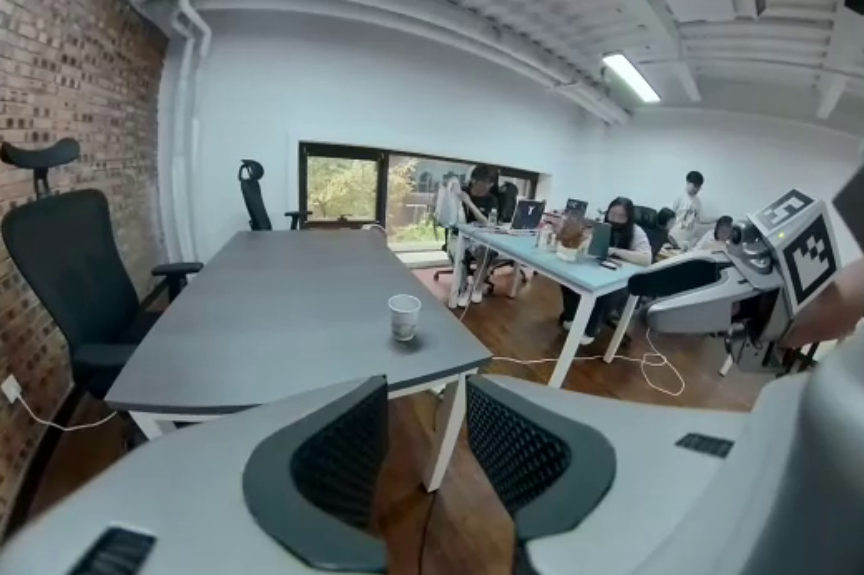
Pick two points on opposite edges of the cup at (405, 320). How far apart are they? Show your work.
Physical span ≈ 10.2 cm
Edge pixels: (405, 294), (405, 339)
Span in pixels = 339 - 294 = 45 px
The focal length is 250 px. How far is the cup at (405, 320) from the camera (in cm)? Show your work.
Depth = focal length * physical span / span in pixels = 250 * 10.2 / 45 = 56.7 cm
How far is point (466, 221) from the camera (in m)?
2.164
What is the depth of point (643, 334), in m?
1.821
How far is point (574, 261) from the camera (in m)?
1.225
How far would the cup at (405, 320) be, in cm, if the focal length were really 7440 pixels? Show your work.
Depth = focal length * physical span / span in pixels = 7440 * 10.2 / 45 = 1686.4 cm
